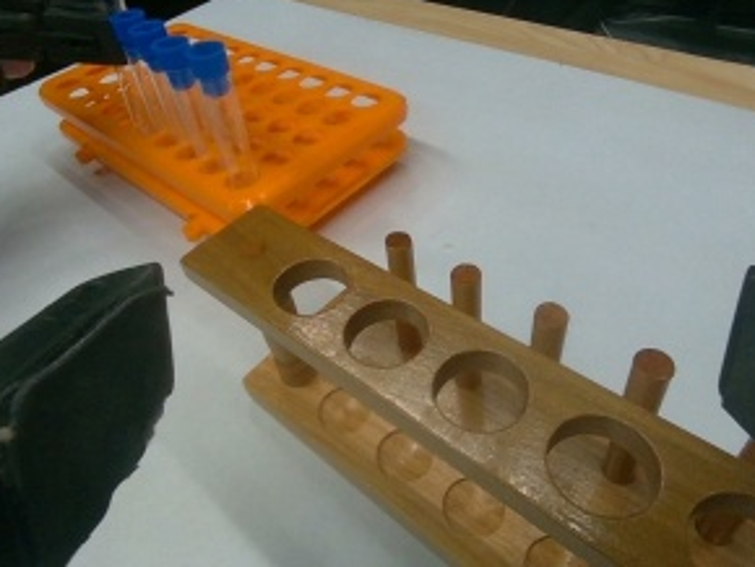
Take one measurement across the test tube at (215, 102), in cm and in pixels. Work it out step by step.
Real size ≈ 6.6 cm
Endpoints: (199, 42), (238, 185)
Size in pixels = √((238 − 199)² + (185 − 42)²) = 148 px
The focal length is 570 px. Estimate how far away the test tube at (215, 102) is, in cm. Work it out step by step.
Depth = focal length × real size ÷ size in pixels = 570 × 6.6 ÷ 148 = 25.4 cm
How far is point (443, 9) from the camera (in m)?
0.573
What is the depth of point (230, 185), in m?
0.273
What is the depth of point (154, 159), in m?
0.302
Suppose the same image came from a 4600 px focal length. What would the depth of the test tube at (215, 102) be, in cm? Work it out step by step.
Depth = focal length × real size ÷ size in pixels = 4600 × 6.6 ÷ 148 = 205.1 cm
